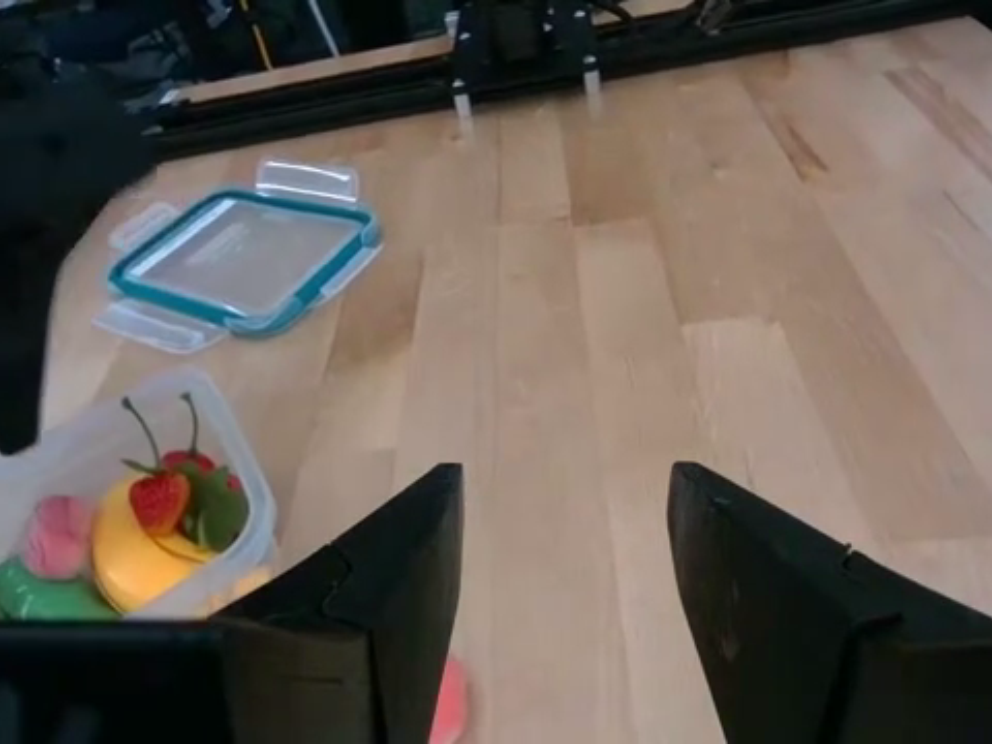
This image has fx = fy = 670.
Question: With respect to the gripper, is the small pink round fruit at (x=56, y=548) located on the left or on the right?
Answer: left

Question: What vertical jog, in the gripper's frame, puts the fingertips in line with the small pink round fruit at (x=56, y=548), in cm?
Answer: 8.9 centimetres down

